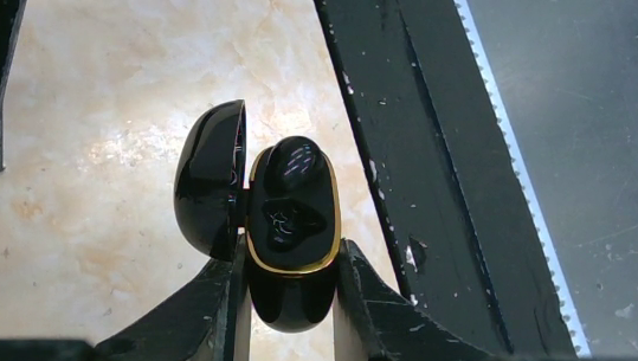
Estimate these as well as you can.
farther from viewpoint the charging case at (291,298) vs the black base rail at (397,81) = the black base rail
front-most of the surface at (75,45), the surface at (411,328) = the surface at (411,328)
d(the black base rail at (397,81), the charging case at (291,298)) = 0.289 meters
range to the surface at (564,240) = 0.393 meters
range to the surface at (317,264) = 0.113 meters
line length the surface at (75,45) to the surface at (463,358) = 0.306 meters
